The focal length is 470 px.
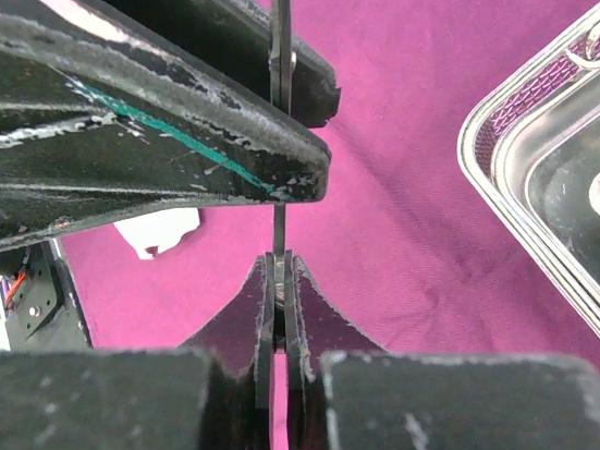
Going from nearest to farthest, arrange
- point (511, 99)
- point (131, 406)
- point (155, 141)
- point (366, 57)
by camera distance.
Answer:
point (131, 406), point (155, 141), point (511, 99), point (366, 57)

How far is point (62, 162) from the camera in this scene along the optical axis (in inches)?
3.03

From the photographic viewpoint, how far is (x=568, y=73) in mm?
208

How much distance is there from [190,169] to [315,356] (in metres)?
0.036

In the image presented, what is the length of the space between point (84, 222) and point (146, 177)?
1.7cm

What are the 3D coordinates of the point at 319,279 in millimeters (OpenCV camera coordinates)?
(13, 37, 321)

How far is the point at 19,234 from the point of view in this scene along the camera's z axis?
0.084 meters

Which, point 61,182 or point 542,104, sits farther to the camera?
point 542,104

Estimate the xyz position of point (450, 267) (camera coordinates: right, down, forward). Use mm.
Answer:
(87, 25, 277)

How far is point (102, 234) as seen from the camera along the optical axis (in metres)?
0.463

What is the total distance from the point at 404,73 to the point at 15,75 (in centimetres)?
28.9

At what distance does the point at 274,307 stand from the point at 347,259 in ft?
0.700

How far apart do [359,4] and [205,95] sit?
0.321 meters

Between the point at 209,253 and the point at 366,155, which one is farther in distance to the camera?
the point at 209,253

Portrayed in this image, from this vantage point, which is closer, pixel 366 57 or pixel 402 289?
pixel 402 289

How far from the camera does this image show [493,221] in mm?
269

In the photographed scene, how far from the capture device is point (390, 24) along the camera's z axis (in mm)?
328

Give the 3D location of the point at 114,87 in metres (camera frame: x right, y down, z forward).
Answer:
(-0.024, -0.018, 0.060)

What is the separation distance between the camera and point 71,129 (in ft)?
0.227

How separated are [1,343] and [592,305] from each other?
0.571 meters

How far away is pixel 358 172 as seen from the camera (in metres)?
0.320

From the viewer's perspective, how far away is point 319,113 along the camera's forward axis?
0.300 ft

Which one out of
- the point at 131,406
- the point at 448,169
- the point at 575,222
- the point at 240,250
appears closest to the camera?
the point at 131,406
